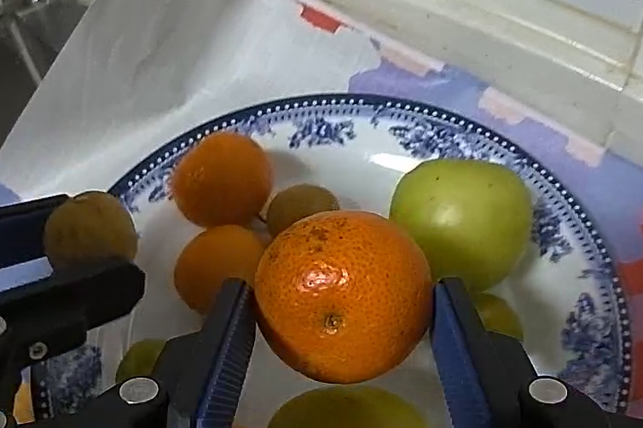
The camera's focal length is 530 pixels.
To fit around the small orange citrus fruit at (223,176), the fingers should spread 4.0 centimetres.
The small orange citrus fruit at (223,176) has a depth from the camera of 19.4 centimetres.
